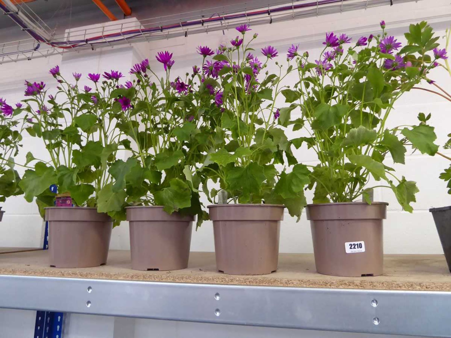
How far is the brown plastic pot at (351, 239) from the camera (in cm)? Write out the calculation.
Endpoints: (306, 216), (386, 216)
True size: about 14.8 cm
Size in pixels = 386 - 306 = 80 px
Focal length: about 330 px
Distance = focal length * true size / size in pixels = 330 * 14.8 / 80 = 61.0 cm
